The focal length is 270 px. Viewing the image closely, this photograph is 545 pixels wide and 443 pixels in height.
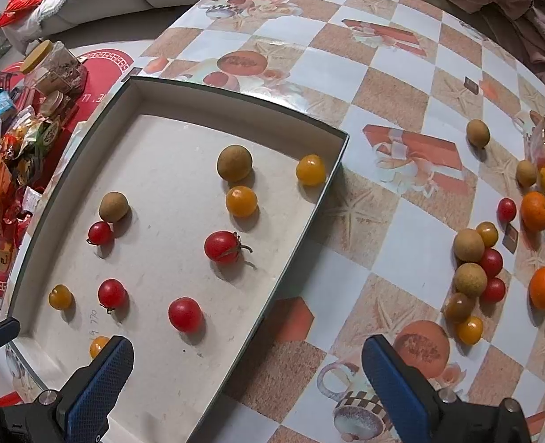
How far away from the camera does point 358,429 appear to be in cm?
14.7

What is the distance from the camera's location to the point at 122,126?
23.0 cm

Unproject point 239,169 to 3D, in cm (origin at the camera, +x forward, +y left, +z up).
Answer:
(18.6, 2.2, 3.6)

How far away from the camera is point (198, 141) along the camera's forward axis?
216 millimetres

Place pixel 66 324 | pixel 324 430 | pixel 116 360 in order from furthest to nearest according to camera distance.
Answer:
pixel 66 324 → pixel 324 430 → pixel 116 360

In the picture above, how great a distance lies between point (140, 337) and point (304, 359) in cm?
12.1

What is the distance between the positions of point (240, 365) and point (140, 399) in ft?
0.289

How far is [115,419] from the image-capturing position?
15.4 cm

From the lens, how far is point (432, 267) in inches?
6.92

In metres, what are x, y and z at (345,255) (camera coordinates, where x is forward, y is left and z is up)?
(0.183, -0.051, -0.022)

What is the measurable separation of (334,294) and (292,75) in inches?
7.72

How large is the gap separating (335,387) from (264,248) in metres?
0.110

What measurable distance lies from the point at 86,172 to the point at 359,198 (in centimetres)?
23.8

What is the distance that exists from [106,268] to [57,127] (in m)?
0.441

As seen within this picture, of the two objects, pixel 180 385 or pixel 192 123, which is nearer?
pixel 180 385

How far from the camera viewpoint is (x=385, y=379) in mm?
81

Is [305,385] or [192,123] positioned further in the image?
[192,123]

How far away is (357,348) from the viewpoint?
165mm

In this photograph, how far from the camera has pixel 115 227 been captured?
0.653 feet

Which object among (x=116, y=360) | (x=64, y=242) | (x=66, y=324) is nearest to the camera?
(x=116, y=360)

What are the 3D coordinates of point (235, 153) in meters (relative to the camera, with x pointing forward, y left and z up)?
(0.183, 0.024, 0.047)

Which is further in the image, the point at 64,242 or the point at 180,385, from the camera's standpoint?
the point at 64,242

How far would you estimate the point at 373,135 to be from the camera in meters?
0.208
